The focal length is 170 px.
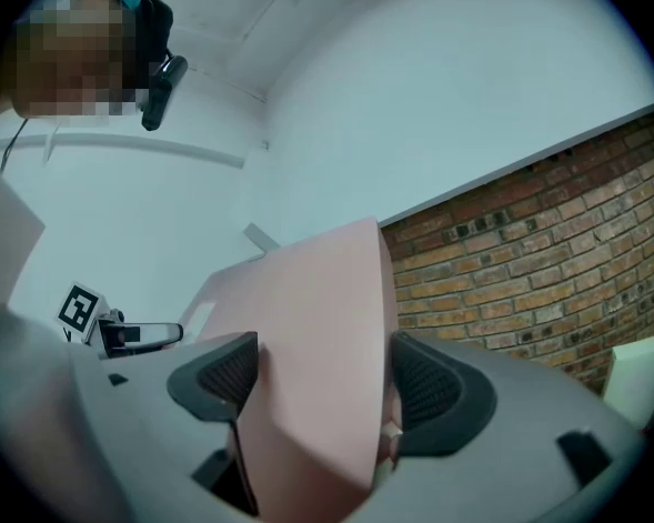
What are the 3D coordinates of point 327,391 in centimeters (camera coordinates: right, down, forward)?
(0.1, 6.0, 6.7)

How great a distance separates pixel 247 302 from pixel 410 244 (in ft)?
2.173

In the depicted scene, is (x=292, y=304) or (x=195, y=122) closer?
(x=292, y=304)

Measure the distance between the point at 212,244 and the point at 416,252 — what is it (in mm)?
955

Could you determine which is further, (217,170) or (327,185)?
(217,170)

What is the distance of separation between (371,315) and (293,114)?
1.278 metres

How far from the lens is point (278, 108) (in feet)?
3.326

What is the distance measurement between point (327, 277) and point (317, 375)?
0.182 ft

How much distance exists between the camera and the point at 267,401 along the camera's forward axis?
0.075 meters

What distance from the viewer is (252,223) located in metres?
0.805

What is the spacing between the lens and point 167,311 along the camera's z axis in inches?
21.05

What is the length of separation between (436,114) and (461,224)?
15.00 inches

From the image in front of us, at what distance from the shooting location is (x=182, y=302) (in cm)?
59.3

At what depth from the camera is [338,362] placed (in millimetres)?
73

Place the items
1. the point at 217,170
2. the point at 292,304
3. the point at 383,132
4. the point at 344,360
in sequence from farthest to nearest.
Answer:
the point at 217,170 > the point at 383,132 > the point at 292,304 > the point at 344,360

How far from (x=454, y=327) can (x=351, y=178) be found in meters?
0.697

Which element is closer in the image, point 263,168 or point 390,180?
point 390,180

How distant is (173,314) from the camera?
0.552m

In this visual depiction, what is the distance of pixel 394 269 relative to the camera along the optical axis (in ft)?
2.269

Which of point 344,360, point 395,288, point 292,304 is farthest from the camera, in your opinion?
point 395,288

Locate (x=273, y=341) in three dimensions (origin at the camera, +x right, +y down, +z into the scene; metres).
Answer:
(-0.032, 0.050, 0.096)

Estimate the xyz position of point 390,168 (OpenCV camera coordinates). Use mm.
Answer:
(222, -320, 516)

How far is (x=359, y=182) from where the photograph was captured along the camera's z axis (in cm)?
60.3
